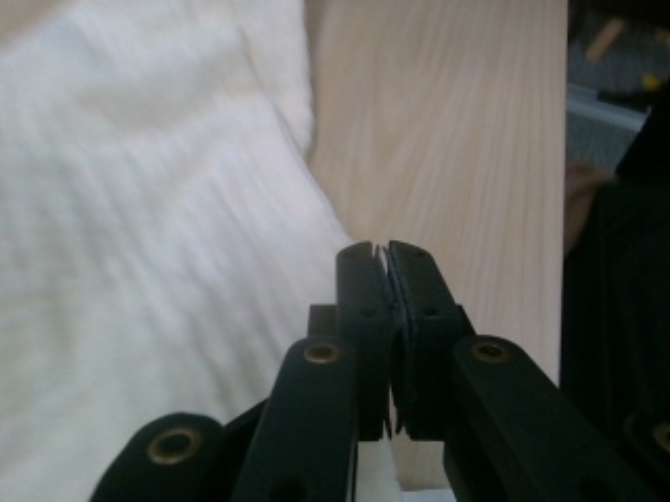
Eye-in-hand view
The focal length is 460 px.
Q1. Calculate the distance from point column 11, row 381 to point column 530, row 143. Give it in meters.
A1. 0.20 m.

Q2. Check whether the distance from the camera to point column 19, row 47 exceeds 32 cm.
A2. No.

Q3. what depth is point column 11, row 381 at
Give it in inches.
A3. 5 in.

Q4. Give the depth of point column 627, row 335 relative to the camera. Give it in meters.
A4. 0.20 m.

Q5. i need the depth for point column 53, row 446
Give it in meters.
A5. 0.12 m.

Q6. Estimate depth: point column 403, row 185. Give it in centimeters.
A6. 17 cm.

